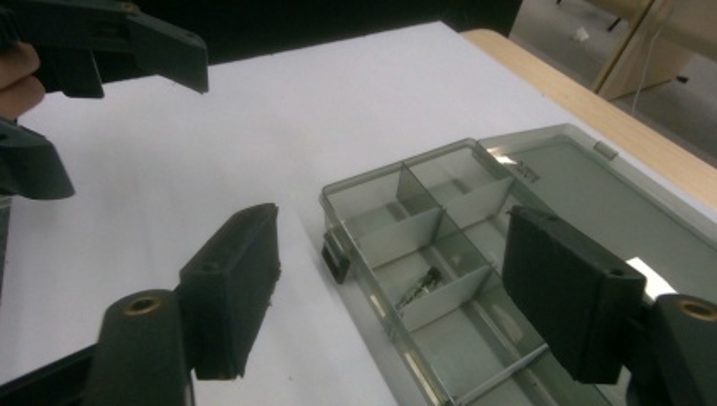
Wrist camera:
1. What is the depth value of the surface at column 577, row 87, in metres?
Somewhere near 0.471 metres.
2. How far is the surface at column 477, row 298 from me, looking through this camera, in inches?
I'd estimate 9.3 inches.
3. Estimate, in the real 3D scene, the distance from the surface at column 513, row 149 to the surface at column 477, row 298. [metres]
Around 0.150 metres, point to point.
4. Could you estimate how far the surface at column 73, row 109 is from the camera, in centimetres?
The camera is 35.4 centimetres from the surface at column 73, row 109.
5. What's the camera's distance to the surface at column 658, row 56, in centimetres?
155.0 centimetres, roughly.
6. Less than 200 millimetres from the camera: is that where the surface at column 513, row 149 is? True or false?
False.
